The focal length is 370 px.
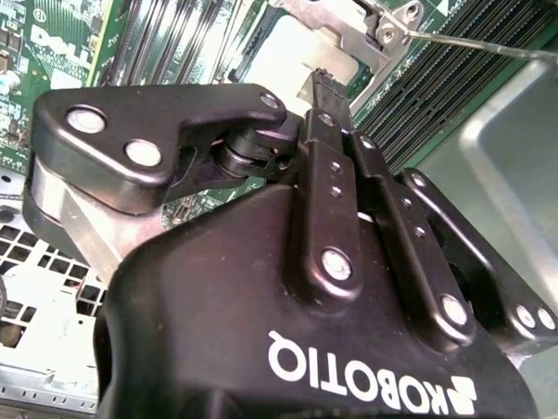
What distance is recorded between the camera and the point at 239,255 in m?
0.06

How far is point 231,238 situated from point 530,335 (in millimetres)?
67

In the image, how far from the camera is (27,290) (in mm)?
240

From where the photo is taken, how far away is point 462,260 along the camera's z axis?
9.6 cm

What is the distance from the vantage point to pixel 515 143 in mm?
170

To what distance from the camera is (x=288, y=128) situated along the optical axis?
0.364 feet

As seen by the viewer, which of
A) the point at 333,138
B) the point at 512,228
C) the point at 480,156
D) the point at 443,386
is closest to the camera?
the point at 443,386

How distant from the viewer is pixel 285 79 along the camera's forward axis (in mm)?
171

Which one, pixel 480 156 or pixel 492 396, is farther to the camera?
pixel 480 156

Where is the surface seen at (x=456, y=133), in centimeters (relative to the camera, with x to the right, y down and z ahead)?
(9.6, -4.1, 19.8)

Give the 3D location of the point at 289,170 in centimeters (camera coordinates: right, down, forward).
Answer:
(0.3, -1.1, 10.0)

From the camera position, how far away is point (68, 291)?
253 mm

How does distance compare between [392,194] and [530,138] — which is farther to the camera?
[530,138]

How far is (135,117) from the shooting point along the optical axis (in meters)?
0.07

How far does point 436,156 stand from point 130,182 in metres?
0.18

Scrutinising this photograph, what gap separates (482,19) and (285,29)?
0.09 m

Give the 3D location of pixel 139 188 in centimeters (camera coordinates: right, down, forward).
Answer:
(-2.5, -0.4, 6.6)

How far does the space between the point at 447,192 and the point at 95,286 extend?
0.792ft

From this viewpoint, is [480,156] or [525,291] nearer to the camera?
[525,291]

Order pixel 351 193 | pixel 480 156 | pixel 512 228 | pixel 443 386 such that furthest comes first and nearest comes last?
1. pixel 480 156
2. pixel 512 228
3. pixel 351 193
4. pixel 443 386

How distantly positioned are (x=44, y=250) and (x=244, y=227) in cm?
25.4

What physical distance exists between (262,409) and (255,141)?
0.239ft

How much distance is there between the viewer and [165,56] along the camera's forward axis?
169 millimetres
